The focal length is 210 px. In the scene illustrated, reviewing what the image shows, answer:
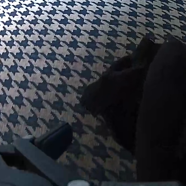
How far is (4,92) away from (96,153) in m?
0.13

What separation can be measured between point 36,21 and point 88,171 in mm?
227

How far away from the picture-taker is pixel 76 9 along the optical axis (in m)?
0.30

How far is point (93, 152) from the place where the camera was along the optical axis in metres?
0.19

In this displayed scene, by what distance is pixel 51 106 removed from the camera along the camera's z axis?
217 mm

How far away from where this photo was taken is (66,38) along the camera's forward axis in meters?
0.27

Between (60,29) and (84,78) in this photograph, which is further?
(60,29)

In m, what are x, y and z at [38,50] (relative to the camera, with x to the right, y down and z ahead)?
(-0.073, -0.054, 0.263)

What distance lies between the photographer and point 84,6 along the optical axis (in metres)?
0.30

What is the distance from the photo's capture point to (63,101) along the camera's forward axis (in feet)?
0.72

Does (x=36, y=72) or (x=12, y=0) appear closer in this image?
(x=36, y=72)

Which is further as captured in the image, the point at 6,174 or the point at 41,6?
the point at 41,6

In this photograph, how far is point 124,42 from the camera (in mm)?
254

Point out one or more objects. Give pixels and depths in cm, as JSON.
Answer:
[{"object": "houndstooth sofa seat", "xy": [9, 56], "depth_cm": 26.5}]

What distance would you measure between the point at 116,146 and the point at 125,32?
151 millimetres

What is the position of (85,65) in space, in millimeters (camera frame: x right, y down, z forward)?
(-9, -32, 243)

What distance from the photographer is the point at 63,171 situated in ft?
0.25

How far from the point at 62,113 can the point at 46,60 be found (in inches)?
3.05
